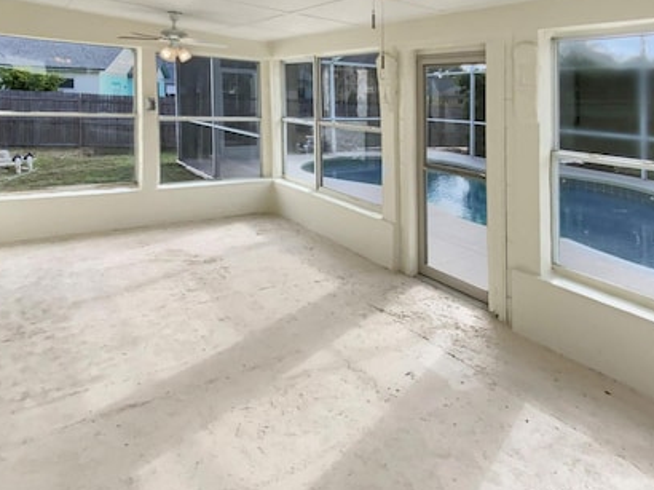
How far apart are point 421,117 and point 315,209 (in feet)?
7.28

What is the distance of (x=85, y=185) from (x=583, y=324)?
6.04 metres

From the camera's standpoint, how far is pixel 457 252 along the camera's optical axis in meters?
5.63

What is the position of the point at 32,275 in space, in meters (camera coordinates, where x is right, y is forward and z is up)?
(-2.59, 5.32, -0.28)

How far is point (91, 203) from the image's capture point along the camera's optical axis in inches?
277

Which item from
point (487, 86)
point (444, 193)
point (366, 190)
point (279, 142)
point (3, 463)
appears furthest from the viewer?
point (279, 142)

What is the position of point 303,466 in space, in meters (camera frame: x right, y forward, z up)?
(-0.10, 2.50, -0.96)

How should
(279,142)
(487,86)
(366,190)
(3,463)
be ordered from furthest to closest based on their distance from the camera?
(279,142) → (366,190) → (487,86) → (3,463)

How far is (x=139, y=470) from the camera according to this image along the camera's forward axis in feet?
8.16

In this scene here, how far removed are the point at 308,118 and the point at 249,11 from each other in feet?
6.94

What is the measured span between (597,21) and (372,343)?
2382 millimetres

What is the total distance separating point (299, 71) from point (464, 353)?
4989 mm

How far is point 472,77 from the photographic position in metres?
4.63

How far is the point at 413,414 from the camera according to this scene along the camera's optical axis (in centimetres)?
294

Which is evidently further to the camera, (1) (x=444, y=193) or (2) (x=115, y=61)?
(2) (x=115, y=61)

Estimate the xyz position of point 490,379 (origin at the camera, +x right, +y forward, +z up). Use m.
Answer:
(0.95, 3.33, -0.78)

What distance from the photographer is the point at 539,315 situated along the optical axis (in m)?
3.90

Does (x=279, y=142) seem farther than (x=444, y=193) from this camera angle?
Yes

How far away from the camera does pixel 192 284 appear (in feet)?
16.8

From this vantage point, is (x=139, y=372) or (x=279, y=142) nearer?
(x=139, y=372)

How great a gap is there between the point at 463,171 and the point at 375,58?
173 cm

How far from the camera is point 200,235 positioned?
6.89 meters

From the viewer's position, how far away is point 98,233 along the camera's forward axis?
6.97 meters
